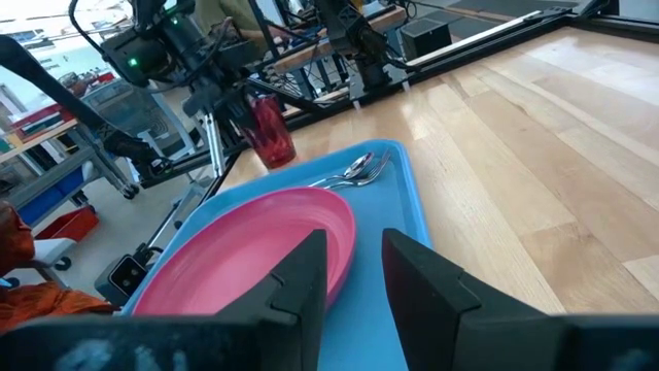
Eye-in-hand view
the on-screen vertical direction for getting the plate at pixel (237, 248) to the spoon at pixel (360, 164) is up
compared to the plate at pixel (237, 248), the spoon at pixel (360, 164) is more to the right in this shot.
